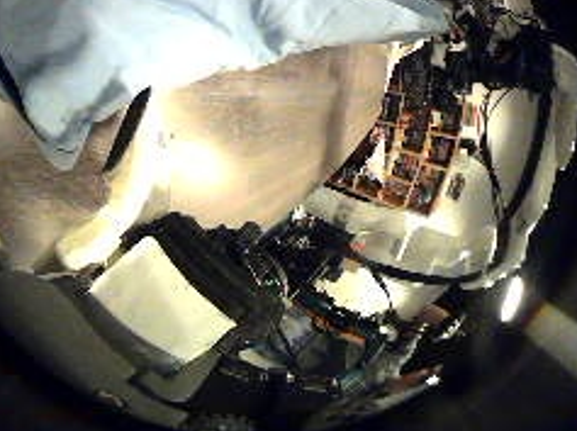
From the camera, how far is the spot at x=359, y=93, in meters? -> Roughly 0.424 m from the viewpoint.
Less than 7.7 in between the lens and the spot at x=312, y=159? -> No.
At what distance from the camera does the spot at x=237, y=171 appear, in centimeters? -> 21.3 cm from the camera.
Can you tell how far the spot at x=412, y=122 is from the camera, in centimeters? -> Around 191.5 cm.
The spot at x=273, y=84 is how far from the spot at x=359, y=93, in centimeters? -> Straight line: 36.7 cm.
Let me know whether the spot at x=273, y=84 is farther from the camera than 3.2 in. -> Yes.
